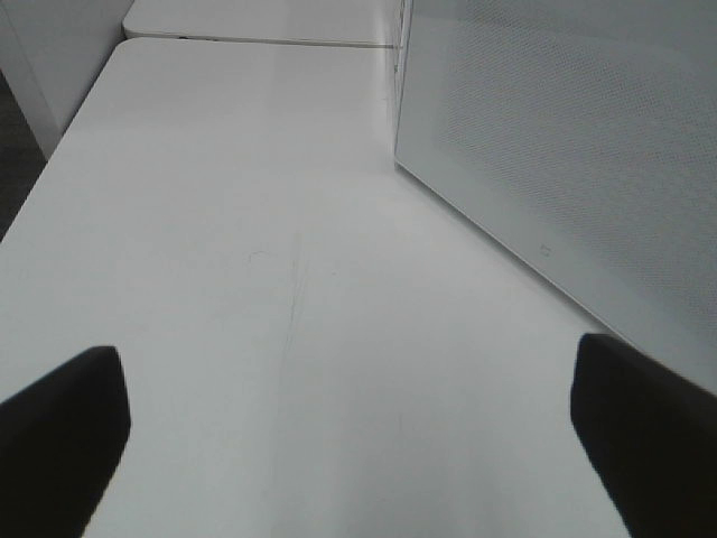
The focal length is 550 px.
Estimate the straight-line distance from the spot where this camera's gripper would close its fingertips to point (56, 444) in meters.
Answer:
0.06

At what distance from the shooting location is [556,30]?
0.33 meters

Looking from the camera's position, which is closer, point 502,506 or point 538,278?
point 502,506

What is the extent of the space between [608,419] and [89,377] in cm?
9.9

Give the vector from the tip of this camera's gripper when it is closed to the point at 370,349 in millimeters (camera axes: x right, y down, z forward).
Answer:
(10, 45, 285)

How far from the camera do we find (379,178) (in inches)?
20.93

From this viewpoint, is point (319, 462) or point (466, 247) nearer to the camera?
point (319, 462)

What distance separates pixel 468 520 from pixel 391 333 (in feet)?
0.44

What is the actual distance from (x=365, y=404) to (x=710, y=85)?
0.27 m

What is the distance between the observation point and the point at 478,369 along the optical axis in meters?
0.40

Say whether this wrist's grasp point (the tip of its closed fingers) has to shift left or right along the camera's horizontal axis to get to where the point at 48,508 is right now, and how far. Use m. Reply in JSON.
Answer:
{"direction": "left", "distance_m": 0.051}

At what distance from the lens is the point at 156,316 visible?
420 millimetres

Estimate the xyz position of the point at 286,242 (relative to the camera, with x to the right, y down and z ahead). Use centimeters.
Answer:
(-6.0, -0.2, 47.4)

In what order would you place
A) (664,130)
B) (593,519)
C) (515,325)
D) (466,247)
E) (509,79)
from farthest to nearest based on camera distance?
(466,247)
(515,325)
(509,79)
(593,519)
(664,130)

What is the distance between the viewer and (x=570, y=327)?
423 mm

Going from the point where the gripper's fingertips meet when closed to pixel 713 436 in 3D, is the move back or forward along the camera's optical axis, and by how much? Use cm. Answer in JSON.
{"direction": "back", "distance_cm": 4.0}

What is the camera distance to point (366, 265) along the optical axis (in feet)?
1.51

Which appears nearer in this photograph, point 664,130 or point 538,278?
point 664,130

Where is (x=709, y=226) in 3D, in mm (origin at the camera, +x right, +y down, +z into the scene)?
(187, -9, 296)

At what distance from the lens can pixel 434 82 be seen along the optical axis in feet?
1.44

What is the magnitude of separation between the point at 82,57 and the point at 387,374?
479 mm

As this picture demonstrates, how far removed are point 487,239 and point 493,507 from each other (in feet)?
0.73

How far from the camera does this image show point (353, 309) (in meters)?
0.43

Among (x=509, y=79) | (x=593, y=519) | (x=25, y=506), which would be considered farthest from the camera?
(x=509, y=79)

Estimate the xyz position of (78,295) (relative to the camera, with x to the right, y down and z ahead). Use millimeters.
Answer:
(-215, 39, 432)

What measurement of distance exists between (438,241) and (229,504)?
0.26m

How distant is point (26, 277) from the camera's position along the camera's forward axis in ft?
1.45
